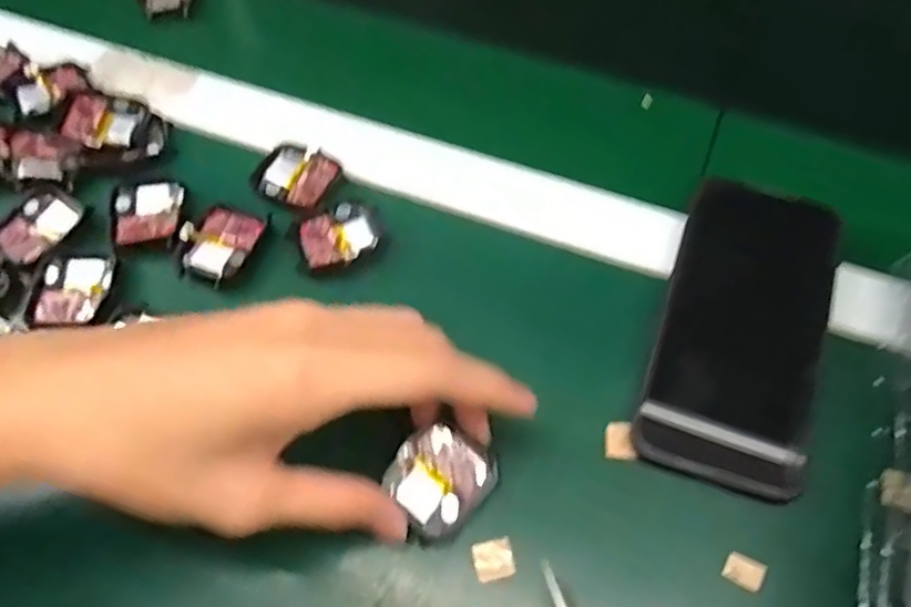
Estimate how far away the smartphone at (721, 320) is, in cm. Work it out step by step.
Edges: (791, 198), (715, 484)
Physical size parallel to the image plane ≈ 14.2 cm
Size in pixels = sqrt((791 - 715)^2 + (484 - 198)^2) = 296 px
Focal length ≈ 670 px
Depth = focal length * physical size / size in pixels = 670 * 14.2 / 296 = 32.1 cm
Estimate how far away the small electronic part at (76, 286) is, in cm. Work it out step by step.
Edges: (31, 292), (110, 292)
Physical size parallel to the image plane ≈ 3.9 cm
Size in pixels = 110 - 31 = 79 px
Depth = focal length * physical size / size in pixels = 670 * 3.9 / 79 = 33.1 cm
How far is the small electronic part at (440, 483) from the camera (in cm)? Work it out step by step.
Edges: (493, 452), (419, 542)
Physical size parallel to the image plane ≈ 4.9 cm
Size in pixels = sqrt((493 - 419)^2 + (542 - 452)^2) = 117 px
Depth = focal length * physical size / size in pixels = 670 * 4.9 / 117 = 28.1 cm
